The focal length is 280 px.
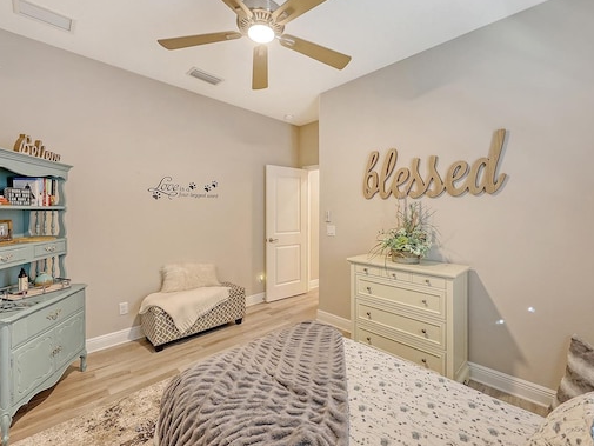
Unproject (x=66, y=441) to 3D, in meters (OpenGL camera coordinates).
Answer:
(-1.32, -1.25, -1.68)

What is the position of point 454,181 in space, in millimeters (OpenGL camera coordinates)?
(1336, 353, -2375)

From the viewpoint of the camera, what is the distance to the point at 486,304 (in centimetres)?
225

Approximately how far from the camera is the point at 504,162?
2.12 metres

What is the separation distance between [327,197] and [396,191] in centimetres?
89

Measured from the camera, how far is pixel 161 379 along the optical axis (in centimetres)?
234

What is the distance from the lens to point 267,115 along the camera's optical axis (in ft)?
13.6

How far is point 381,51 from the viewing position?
2.50m

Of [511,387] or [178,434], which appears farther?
[511,387]

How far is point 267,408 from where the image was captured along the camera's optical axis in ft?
3.41

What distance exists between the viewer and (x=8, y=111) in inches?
90.9

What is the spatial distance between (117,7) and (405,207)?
2793 millimetres

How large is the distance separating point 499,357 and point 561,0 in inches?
101

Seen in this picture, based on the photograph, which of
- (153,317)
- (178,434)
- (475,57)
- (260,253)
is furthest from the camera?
(260,253)

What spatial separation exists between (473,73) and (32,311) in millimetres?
3620

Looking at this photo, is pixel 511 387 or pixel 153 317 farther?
pixel 153 317

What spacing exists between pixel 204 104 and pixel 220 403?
333cm

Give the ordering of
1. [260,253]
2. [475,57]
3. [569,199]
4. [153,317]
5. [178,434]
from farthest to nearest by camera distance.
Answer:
1. [260,253]
2. [153,317]
3. [475,57]
4. [569,199]
5. [178,434]

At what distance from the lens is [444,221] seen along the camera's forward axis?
2.46 meters

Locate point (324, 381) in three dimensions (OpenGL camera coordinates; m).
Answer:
(0.12, -0.67, -1.21)

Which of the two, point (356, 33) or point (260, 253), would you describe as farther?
point (260, 253)

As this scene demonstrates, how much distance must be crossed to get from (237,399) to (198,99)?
333cm

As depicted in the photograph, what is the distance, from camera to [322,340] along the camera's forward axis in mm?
1626
